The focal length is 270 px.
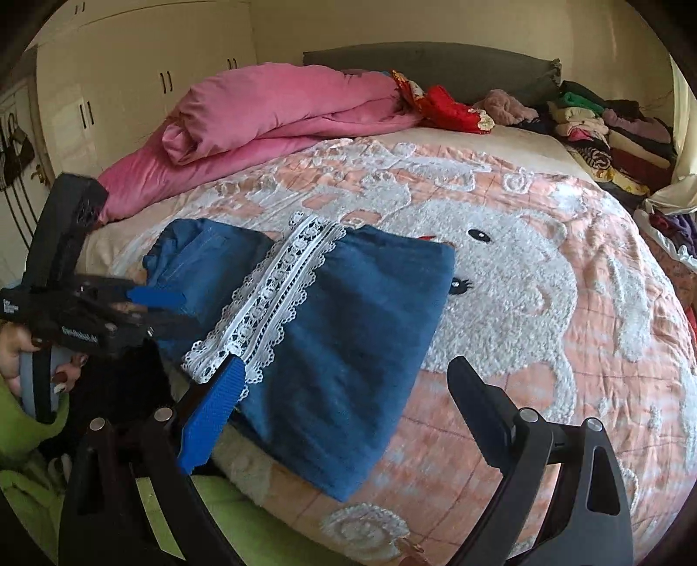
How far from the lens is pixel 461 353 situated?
18.7 centimetres

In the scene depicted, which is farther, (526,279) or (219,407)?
(526,279)

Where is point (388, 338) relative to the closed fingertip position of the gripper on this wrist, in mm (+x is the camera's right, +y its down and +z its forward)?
(30, 2, 63)

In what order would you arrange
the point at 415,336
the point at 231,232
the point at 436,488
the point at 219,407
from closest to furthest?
1. the point at 219,407
2. the point at 436,488
3. the point at 415,336
4. the point at 231,232

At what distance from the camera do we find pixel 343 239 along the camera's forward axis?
25.9 cm

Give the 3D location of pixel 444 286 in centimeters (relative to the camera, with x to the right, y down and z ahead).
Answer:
(8.4, -0.1, 21.7)

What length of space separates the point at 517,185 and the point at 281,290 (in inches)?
18.81

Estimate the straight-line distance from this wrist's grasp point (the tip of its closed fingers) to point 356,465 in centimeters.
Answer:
7.8

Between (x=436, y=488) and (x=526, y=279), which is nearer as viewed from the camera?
(x=436, y=488)

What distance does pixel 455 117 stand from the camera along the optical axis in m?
0.83

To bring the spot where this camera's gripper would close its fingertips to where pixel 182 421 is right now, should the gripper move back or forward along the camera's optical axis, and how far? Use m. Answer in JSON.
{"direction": "back", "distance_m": 0.064}

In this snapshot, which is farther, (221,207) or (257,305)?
(221,207)

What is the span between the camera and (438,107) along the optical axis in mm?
831

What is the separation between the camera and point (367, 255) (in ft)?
0.80

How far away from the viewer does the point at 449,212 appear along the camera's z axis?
0.34 metres

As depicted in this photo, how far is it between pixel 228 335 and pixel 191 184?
1.934 ft

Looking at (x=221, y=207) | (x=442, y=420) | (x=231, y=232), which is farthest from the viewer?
(x=221, y=207)

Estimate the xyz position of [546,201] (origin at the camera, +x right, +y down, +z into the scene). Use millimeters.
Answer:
(365, -155, 369)

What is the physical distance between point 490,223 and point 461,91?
1.73 meters

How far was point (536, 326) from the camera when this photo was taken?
189mm

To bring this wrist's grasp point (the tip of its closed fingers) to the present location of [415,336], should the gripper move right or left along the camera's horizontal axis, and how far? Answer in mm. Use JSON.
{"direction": "right", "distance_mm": 50}

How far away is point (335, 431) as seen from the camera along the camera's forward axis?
0.522 feet

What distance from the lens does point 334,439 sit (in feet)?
0.51

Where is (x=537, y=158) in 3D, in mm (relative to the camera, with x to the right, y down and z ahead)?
(624, -419, 630)

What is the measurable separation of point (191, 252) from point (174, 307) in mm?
81

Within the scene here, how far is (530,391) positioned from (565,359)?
0.167ft

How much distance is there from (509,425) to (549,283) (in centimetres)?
23.2
